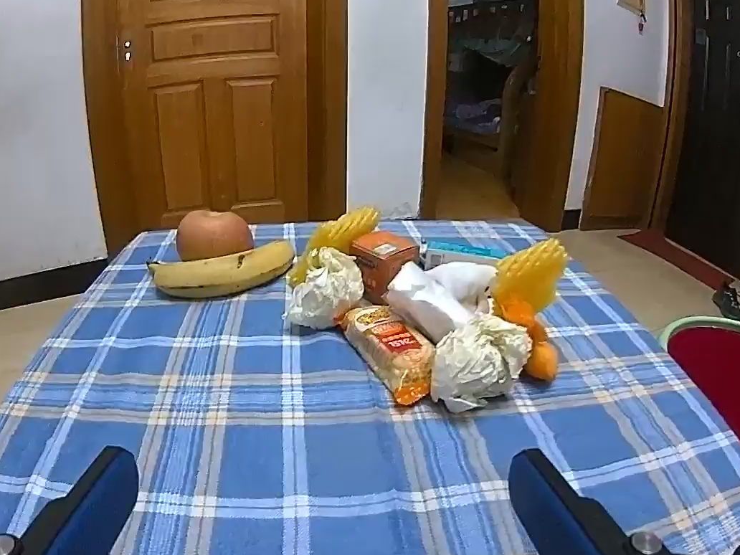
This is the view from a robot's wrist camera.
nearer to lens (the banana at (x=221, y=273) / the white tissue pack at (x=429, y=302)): the white tissue pack
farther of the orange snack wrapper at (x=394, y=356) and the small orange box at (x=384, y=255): the small orange box
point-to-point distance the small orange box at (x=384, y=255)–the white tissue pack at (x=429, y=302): 68 millimeters
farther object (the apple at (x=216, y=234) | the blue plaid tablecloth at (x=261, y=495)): the apple
